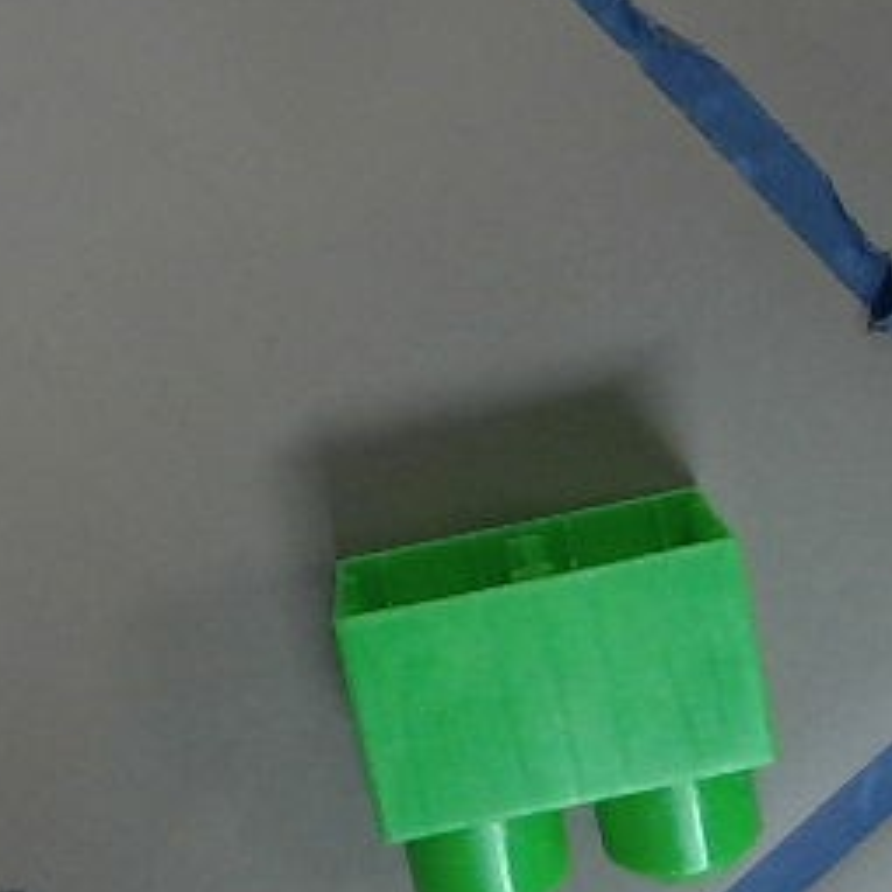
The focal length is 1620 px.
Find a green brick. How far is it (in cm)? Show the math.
Position in the image: (543, 666)
Edge pixels: (367, 750), (761, 669)
Size in the image = sqrt((761 - 367)^2 + (750 - 669)^2) = 402 px
Physical size ≈ 6.1 cm
Depth = focal length * physical size / size in the image = 1620 * 6.1 / 402 = 24.6 cm
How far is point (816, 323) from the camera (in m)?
0.268
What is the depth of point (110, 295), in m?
0.266
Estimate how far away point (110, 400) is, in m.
0.269
